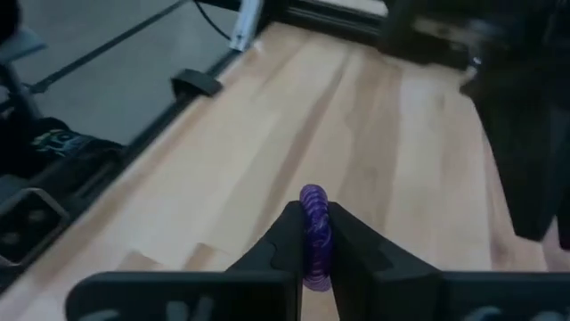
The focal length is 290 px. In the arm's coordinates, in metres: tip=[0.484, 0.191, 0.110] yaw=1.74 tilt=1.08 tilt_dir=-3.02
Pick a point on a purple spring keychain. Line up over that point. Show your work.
Purple spring keychain: at (315, 234)
Where the gripper would land: (314, 211)
Offset right in the image ~ -0.003 m
Offset up in the image ~ -0.016 m
Image right, in the arm's axes = (cos(yaw), sin(yaw)) = (cos(1.74), sin(1.74)) = (-0.168, 0.986)
Image up, in the arm's axes = (-sin(yaw), cos(yaw)) = (-0.986, -0.168)
Move = offset right * image right + offset up * image up = -0.003 * (-0.168, 0.986) + (-0.016) * (-0.986, -0.168) = (0.016, 0.000) m
Target = tip + move = (0.484, 0.191) + (0.016, 0.000) = (0.500, 0.191) m
Distance to move = sqrt(0.016**2 + 0.000**2) = 0.016 m
Already lined up (within 0.02 m)? 0.016 < 0.02, so yes
